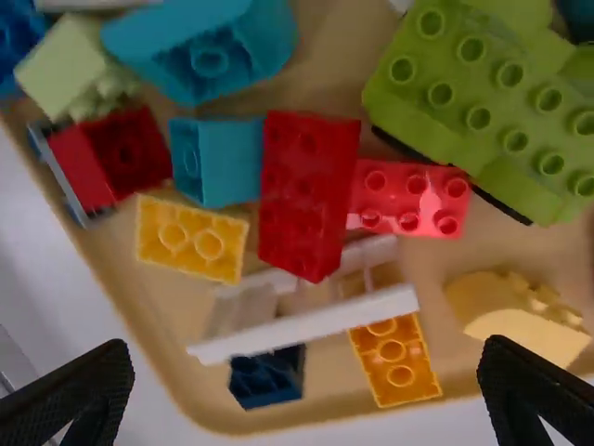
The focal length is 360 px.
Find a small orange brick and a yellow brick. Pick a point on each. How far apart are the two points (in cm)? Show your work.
Small orange brick: at (396, 360), depth ≈ 16.9 cm
Yellow brick: at (190, 238), depth ≈ 15.4 cm
Gap across the image ≈ 10.8 cm
Depth gap = 16.9 - 15.4 = 1.5 cm
Distance = √(gap across the image² + depth gap²) = √(10.8² + 1.5²) = 10.9 cm
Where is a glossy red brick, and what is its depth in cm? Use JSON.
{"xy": [308, 195], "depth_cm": 13.5}
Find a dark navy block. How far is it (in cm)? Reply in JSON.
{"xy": [267, 376], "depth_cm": 16.1}
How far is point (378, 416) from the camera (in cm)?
21.8
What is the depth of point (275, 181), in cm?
13.9
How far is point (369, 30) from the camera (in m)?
0.140
